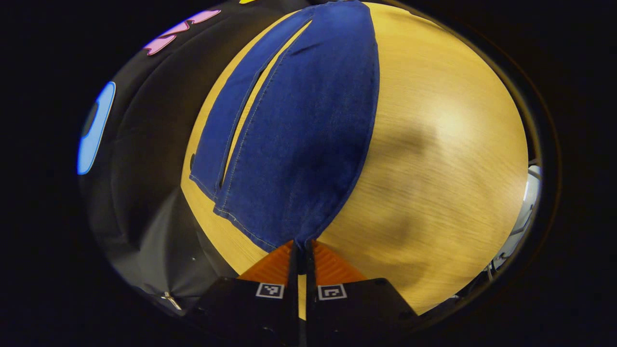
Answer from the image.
1. what depth is the spot at pixel column 280, row 77 at
7.7 in.
2. Say how far the spot at pixel column 280, row 77 is from the spot at pixel column 429, row 208.
10.7 in.
3. Does the spot at pixel column 327, row 192 lie farther from the camera than the spot at pixel column 392, row 239? True or false?
True.
